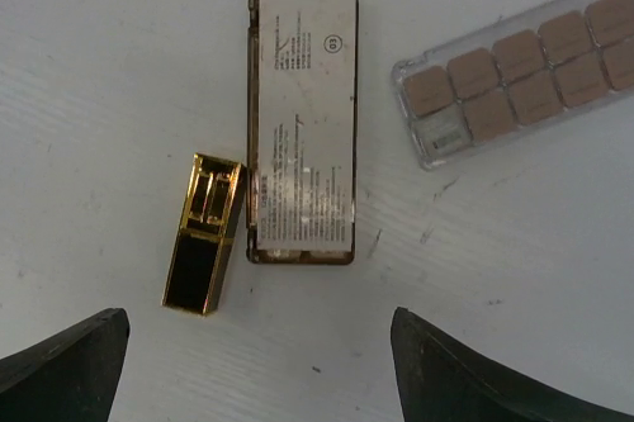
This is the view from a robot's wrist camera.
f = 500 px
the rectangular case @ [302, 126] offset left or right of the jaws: 0.016 m to the right
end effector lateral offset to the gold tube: 0.028 m to the left
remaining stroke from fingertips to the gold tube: 0.075 m
